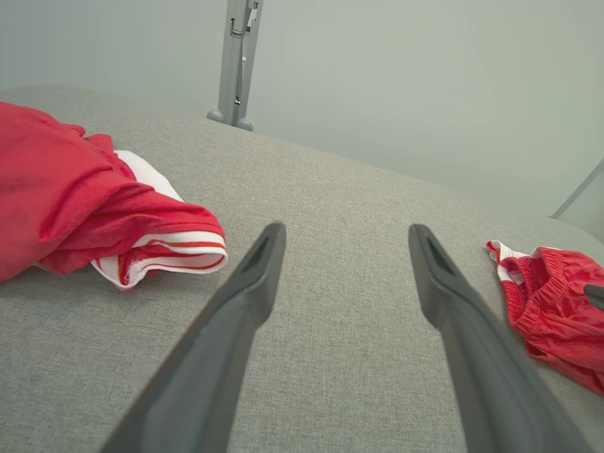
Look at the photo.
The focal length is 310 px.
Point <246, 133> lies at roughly 0.455 meters from the camera.
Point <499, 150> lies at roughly 0.711 meters from the camera.
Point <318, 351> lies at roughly 0.220 meters from the camera.
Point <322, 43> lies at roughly 0.619 meters from the camera.
